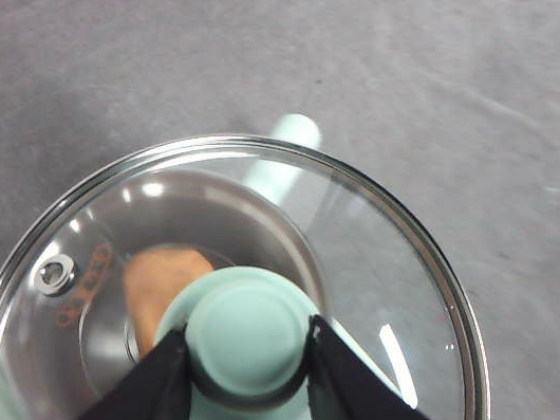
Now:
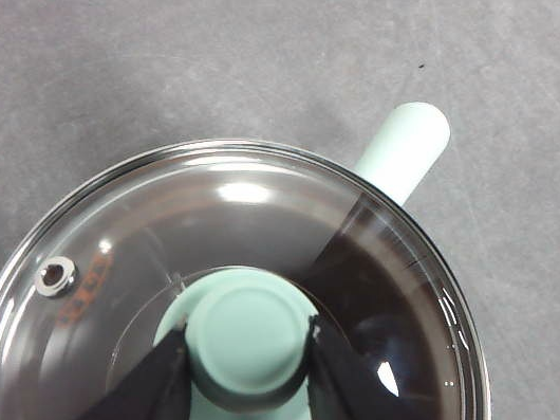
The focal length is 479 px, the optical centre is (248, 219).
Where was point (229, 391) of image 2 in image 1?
moved
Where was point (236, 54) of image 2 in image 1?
[166, 81]
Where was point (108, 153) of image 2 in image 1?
[65, 170]
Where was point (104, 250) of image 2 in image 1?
[72, 231]
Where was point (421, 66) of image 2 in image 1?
[318, 81]
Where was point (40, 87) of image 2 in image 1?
[2, 119]
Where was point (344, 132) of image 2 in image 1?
hidden
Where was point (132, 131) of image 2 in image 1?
[84, 150]
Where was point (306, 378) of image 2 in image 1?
on the gripper
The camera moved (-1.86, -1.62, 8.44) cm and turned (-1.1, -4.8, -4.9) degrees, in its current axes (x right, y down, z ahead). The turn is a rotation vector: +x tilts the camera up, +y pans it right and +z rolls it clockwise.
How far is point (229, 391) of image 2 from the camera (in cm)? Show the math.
Match in image 1: it moved, so can't triangulate
Estimated depth: about 10.1 cm
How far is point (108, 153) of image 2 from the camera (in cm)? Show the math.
Match in image 1: (65, 170)
Lens distortion: small
Without the rotation = (65, 170) rotated by (1.1, 4.8, 4.9) degrees = (114, 149)
Disparity in x = 114 - 108 = 6 px, too small to triangulate
Estimated depth: about 34.5 cm
